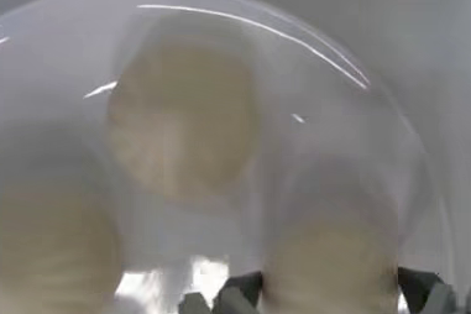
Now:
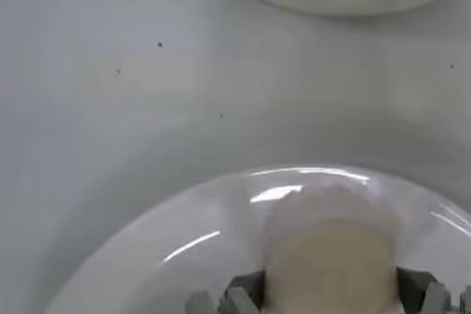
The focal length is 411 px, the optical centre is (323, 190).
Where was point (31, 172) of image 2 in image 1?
out of view
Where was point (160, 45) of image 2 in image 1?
out of view
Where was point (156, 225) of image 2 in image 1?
[7, 42]
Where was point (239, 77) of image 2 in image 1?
out of view
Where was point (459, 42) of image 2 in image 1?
out of view
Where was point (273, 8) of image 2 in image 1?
out of view
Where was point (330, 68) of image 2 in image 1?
out of view
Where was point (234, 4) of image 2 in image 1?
out of view
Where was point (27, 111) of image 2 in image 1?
out of view
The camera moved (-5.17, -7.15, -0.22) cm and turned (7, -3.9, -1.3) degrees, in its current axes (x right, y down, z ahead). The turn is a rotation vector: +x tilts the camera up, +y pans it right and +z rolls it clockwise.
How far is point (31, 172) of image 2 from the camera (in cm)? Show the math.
Match in image 1: out of view, so can't triangulate
Depth ≈ 24.3 cm
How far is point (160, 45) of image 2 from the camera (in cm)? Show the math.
Match in image 1: out of view, so can't triangulate
Depth ≈ 26.2 cm
